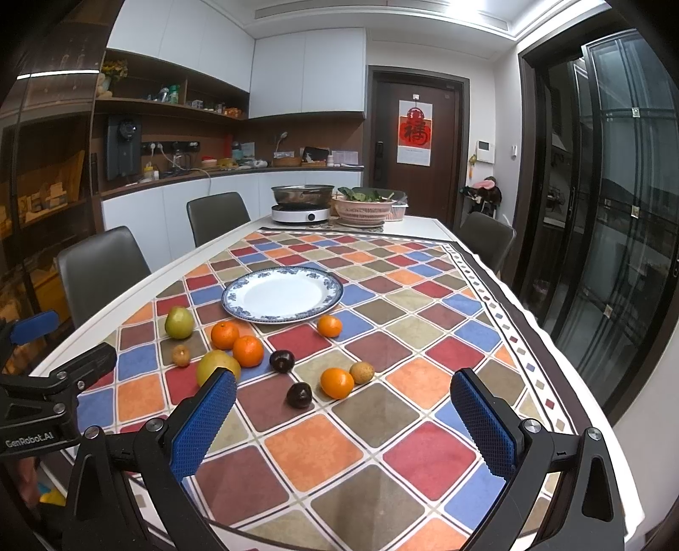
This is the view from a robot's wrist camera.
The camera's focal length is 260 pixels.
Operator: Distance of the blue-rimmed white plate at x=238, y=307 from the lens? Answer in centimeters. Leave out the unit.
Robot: 40.0
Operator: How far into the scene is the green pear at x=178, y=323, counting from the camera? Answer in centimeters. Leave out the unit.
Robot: 30.9
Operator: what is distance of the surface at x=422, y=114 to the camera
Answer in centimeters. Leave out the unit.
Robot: 201.5
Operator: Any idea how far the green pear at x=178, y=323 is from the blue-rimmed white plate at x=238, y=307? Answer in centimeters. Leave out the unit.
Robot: 10.9
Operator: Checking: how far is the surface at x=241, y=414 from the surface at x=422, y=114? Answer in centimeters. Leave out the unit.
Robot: 269.9
